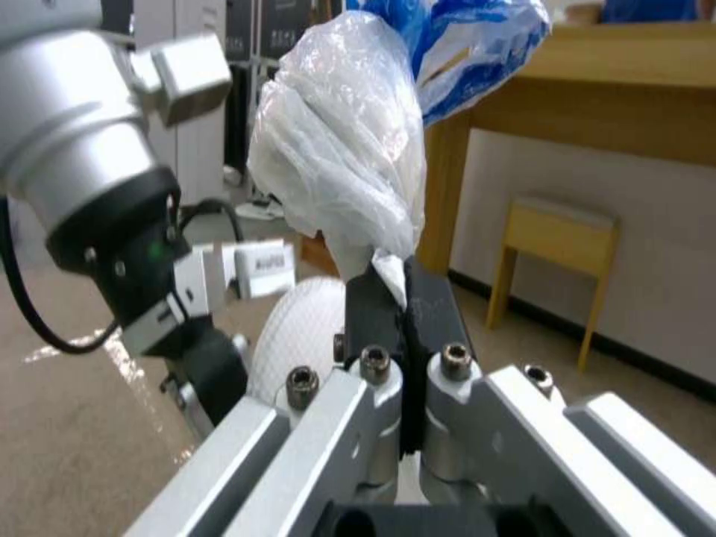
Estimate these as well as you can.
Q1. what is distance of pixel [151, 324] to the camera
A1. 21.4 cm.

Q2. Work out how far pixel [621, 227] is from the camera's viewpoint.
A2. The depth is 131.0 cm.

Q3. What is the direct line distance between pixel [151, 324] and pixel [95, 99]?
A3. ~10.0 cm

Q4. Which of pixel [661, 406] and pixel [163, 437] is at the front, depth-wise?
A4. Pixel [163, 437] is nearer.

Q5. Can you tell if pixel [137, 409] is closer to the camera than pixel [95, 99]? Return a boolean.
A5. false

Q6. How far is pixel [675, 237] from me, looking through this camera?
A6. It's about 121.3 cm away.

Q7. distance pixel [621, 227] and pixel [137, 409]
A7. About 159.3 cm.

